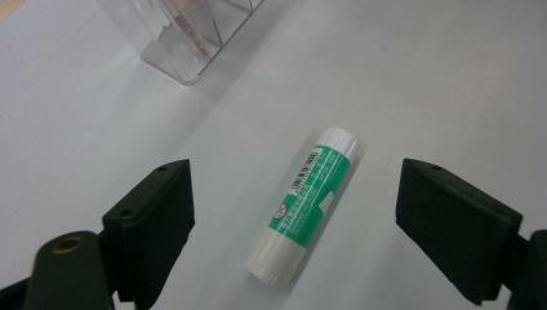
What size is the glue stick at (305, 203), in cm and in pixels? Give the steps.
Actual size ≈ 9.5 cm
Opposite edges: (263, 281), (345, 130)
Apparent size = √((345 − 263)² + (281 − 130)²) = 172 px
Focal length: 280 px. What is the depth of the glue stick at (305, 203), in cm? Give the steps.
Distance = focal length × actual size ÷ apparent size = 280 × 9.5 ÷ 172 = 15.5 cm
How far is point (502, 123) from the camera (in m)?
0.184
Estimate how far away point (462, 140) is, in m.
0.182
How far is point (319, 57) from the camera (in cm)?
21.5
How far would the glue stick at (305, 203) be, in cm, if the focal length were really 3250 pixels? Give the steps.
Distance = focal length × actual size ÷ apparent size = 3250 × 9.5 ÷ 172 = 179.5 cm
